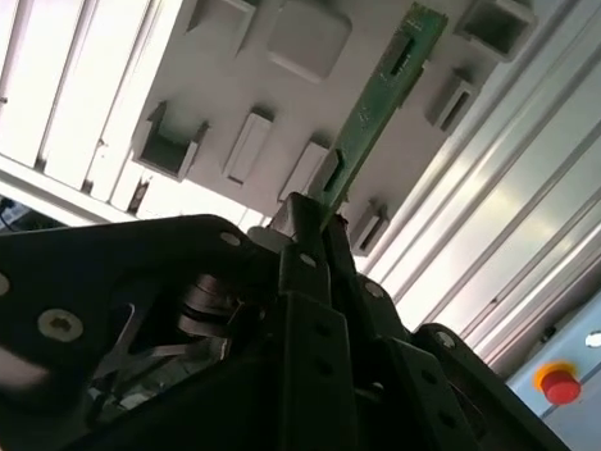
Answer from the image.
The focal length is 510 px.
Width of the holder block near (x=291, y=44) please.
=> 3.0 centimeters
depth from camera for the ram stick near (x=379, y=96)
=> 14.9 centimeters
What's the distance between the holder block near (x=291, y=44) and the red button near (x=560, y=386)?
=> 37.2 centimeters
